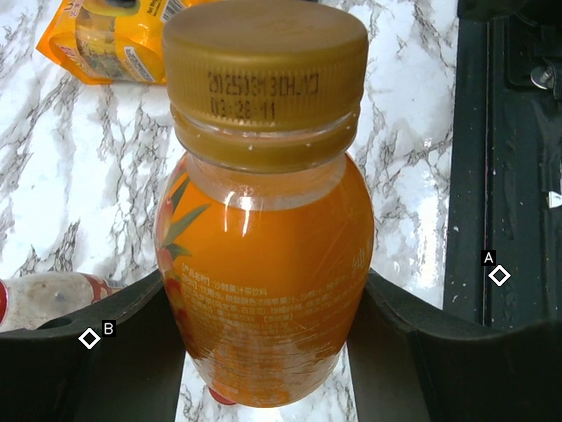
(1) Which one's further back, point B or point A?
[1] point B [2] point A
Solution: 2
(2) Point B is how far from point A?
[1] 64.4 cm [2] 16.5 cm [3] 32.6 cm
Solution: 3
